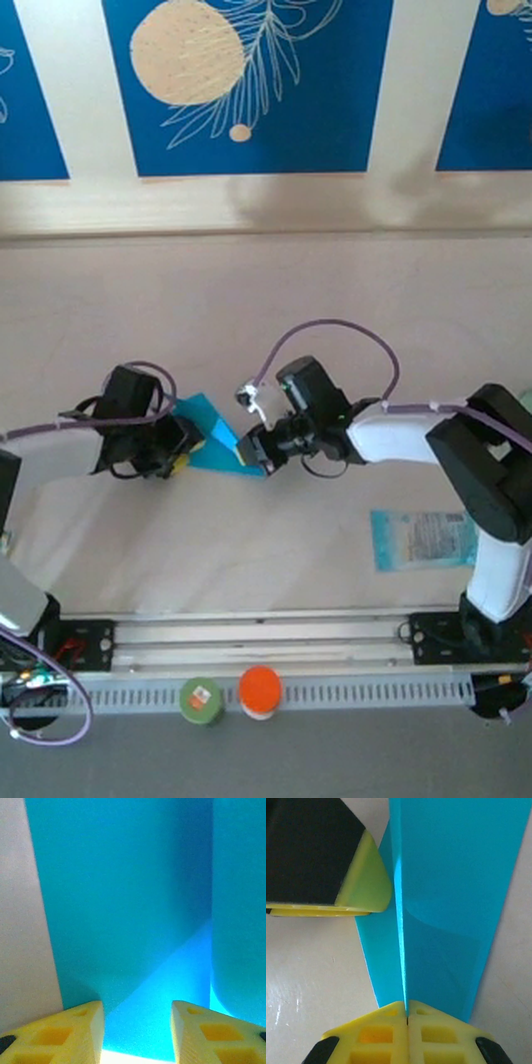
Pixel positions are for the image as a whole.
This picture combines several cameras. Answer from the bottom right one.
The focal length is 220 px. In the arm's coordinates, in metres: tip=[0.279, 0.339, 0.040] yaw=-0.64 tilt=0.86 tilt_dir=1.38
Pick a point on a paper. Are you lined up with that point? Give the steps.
Paper: at (451, 894)
Going straight down, the gripper lands at: (431, 1009)
Gap right in the picture ≈ 0.016 m
Gap up in the picture ≈ 0.063 m
Picture right, in the arm's axes = (cos(yaw), sin(yaw)) = (cos(-0.64), sin(-0.64)) = (0.802, -0.597)
Picture up, in the arm's axes = (-sin(yaw), cos(yaw)) = (0.597, 0.802)
Move = gap right × picture right + gap up × picture up = 0.016 × (0.802, -0.597) + 0.063 × (0.597, 0.802) = (0.050, 0.041) m
Target = tip + move = (0.279, 0.339) + (0.050, 0.041) = (0.329, 0.380) m
Length of the move = √(0.050² + 0.041²) = 0.065 m
Lined up (within 0.02 m)? 0.065 ≥ 0.02, so no
